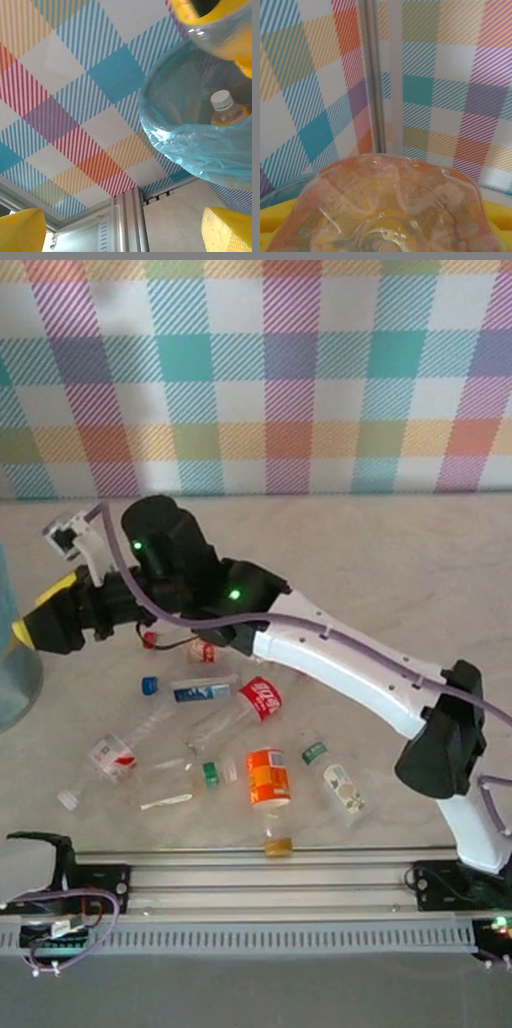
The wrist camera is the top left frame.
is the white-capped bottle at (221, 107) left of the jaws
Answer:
Nope
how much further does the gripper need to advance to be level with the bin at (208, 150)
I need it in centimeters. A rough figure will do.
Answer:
Estimated 13 cm.
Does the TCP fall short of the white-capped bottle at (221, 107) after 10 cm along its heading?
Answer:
Yep
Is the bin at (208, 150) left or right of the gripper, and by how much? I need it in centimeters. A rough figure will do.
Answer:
Maybe 9 cm to the right.
